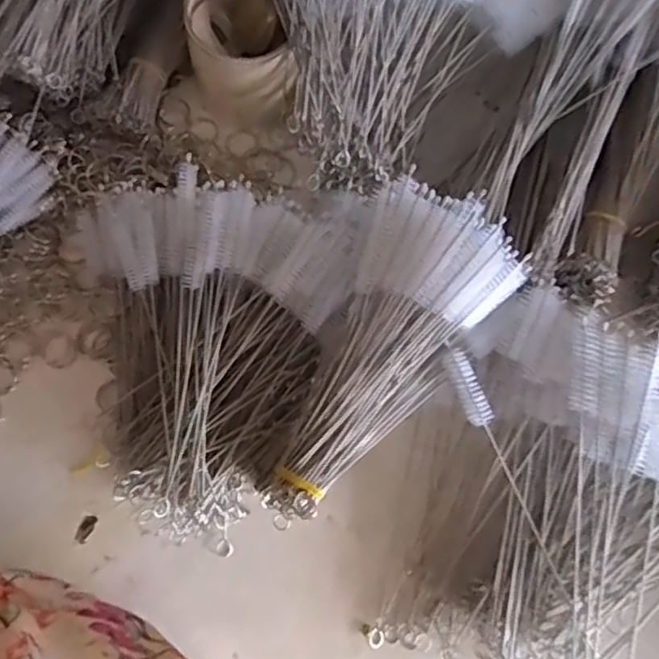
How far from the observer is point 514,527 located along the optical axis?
0.42 metres

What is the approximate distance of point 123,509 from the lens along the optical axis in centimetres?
41.8

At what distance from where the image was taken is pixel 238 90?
44.1cm

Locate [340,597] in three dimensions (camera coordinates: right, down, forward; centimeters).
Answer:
(0.5, 17.2, 42.2)

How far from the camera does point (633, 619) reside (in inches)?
16.47

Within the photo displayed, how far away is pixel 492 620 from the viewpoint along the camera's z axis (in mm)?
405

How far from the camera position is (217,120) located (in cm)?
49.3

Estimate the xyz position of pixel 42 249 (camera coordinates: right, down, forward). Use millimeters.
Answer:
(-209, -58, 446)

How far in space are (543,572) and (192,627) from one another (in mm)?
222

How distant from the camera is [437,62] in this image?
46.7 cm

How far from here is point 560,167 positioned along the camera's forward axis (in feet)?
1.52

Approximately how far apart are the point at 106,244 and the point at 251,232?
103mm

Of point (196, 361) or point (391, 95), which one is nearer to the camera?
point (196, 361)

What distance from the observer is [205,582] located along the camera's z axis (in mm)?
414

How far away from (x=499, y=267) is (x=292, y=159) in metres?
0.20

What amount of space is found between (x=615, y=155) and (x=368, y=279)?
0.21 metres

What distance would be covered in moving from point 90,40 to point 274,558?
0.38 m

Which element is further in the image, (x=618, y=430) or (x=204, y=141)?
(x=204, y=141)

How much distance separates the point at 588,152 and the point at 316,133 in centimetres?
18.8

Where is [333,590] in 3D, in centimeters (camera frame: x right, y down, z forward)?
(0.1, 16.8, 42.3)

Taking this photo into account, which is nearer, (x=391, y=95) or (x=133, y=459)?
(x=133, y=459)
